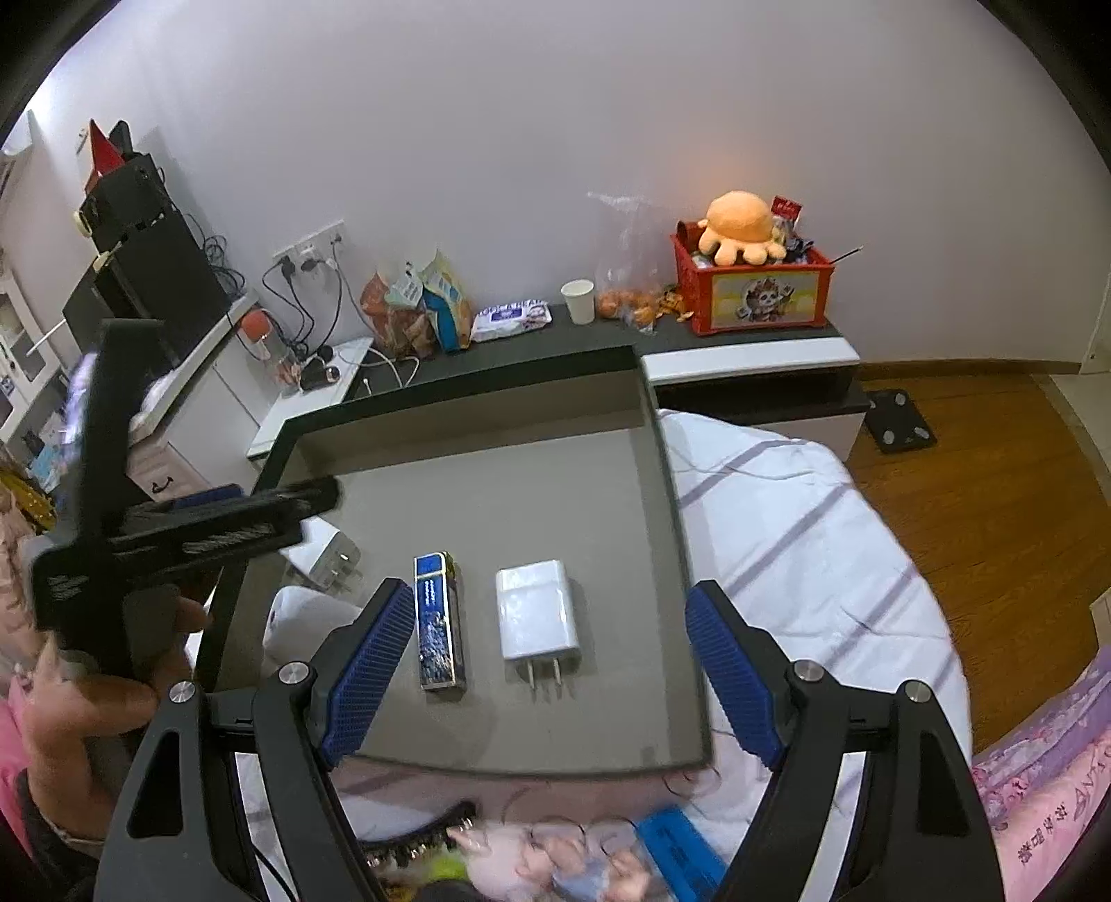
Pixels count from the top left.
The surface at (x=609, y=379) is 0.036 m above the bed.
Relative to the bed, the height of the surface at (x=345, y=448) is 0.022 m.
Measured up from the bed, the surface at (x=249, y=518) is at 0.130 m.
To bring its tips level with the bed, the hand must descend 0.093 m.
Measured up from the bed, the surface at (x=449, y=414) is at 0.031 m.
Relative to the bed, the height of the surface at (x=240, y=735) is 0.153 m.
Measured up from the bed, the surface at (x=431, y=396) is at 0.046 m.
